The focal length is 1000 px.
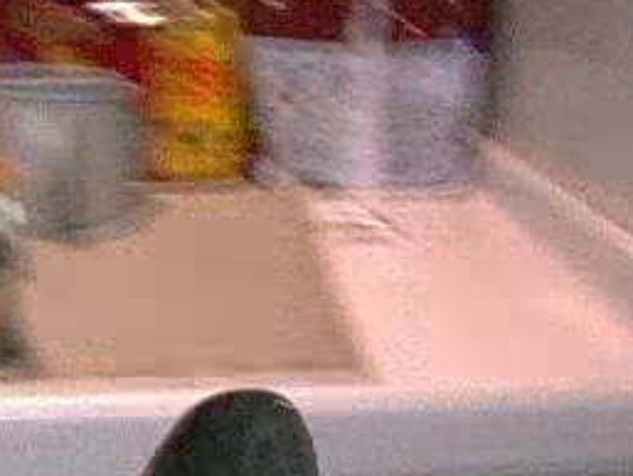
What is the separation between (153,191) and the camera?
0.63 meters

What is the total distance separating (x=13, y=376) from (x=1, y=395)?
26mm

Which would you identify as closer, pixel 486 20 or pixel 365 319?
pixel 365 319

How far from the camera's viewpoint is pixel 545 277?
0.47 metres

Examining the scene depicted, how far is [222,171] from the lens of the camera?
2.211 ft

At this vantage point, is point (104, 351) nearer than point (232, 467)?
No

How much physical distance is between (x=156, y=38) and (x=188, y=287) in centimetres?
24.8

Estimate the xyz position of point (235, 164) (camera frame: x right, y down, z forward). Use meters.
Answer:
(-0.051, -0.046, 0.674)

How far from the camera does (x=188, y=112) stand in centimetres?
66.6

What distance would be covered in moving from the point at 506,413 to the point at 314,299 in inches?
5.23

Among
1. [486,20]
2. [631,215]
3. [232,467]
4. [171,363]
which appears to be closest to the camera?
[232,467]

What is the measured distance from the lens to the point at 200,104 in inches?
26.17

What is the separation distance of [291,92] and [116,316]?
0.27 metres

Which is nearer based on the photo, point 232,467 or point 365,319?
point 232,467

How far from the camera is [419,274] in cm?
48.3

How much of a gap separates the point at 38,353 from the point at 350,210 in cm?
24.3

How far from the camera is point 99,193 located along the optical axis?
0.54 m

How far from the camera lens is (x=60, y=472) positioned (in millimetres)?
335

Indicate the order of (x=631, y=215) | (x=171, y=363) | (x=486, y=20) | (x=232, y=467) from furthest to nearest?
(x=486, y=20)
(x=631, y=215)
(x=171, y=363)
(x=232, y=467)

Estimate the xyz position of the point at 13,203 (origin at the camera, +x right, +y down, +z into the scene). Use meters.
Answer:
(-0.159, -0.016, 0.558)

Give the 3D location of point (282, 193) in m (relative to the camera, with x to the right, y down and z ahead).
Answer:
(-0.020, -0.026, 0.624)

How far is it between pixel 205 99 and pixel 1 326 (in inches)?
11.21

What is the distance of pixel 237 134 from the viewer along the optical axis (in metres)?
0.67
